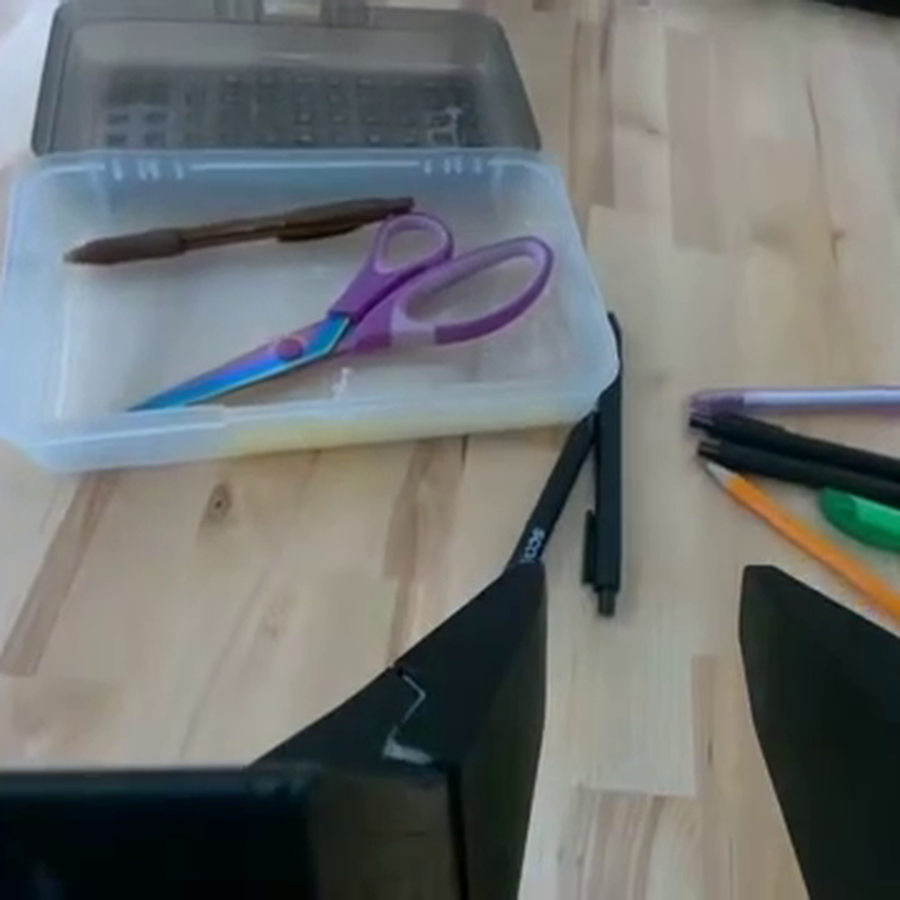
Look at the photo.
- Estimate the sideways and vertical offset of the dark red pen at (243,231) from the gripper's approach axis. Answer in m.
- Go 0.15 meters to the left and 0.03 meters up.
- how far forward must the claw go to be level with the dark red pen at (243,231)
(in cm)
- Around 25 centimeters to go.
